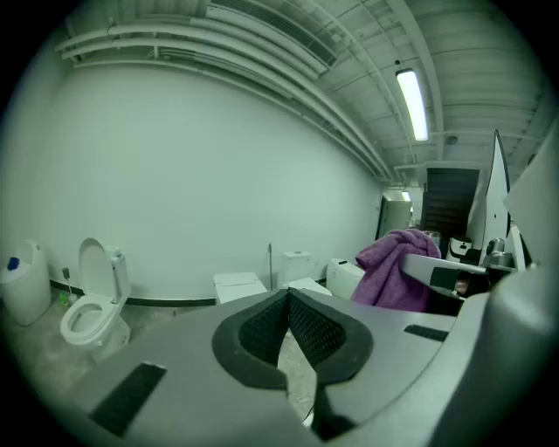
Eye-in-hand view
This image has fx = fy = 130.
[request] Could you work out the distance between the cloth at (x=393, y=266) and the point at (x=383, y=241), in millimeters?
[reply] 39
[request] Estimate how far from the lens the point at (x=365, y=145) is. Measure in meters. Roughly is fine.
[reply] 2.00
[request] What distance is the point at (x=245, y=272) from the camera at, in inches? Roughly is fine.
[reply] 50
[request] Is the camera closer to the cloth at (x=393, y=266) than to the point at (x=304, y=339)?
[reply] No
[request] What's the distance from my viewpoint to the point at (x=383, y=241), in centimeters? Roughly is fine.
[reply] 16
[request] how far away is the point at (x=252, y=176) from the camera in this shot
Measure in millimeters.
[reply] 1415
